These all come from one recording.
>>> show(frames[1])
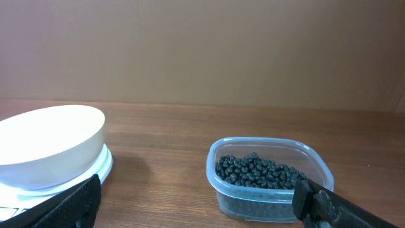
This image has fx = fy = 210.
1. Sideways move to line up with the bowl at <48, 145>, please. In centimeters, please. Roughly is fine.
The TCP must translate sideways to align with the bowl at <48, 145>, by 27 centimeters to the left.
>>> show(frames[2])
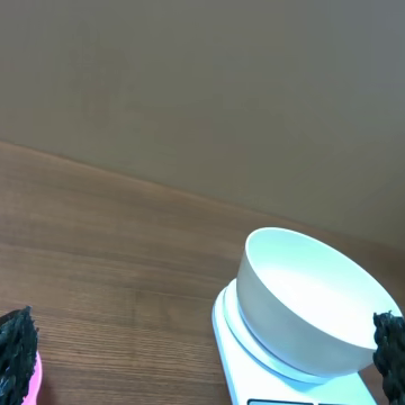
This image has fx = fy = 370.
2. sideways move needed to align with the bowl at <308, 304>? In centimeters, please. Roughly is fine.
For the fingers to line up with the bowl at <308, 304>, the hand should shift 11 centimeters to the right.
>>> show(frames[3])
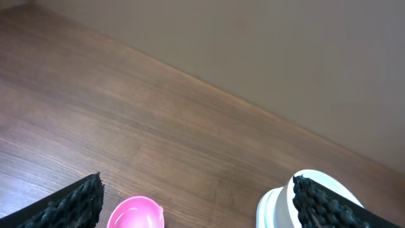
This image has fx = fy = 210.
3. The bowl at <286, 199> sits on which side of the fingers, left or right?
Compared with the jaws, the bowl at <286, 199> is off to the right.
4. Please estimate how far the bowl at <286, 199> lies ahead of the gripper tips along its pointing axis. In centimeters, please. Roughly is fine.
The axial distance from the jaws to the bowl at <286, 199> is 14 centimeters.
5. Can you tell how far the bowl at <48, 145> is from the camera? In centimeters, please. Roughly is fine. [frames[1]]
Looking through the camera, the bowl at <48, 145> is about 36 centimeters away.
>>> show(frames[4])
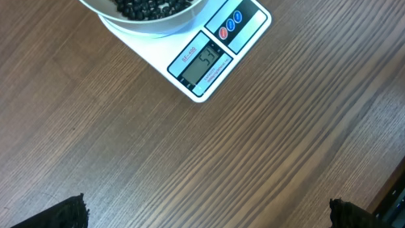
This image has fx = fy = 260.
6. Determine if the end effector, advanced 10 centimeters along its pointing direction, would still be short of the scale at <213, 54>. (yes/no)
Yes.
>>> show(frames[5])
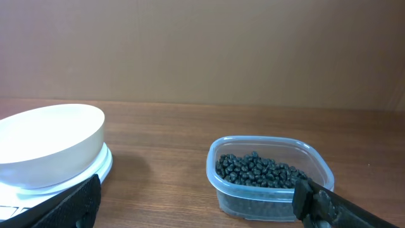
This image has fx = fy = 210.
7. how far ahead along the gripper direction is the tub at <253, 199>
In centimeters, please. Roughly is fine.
The along-axis distance from the fingertips to the tub at <253, 199> works out to 10 centimeters.
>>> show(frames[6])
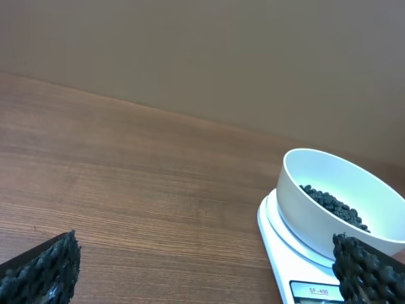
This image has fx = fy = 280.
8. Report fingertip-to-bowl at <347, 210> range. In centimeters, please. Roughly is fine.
Straight-line range from the fingertips to the bowl at <347, 210>: 33 centimeters.
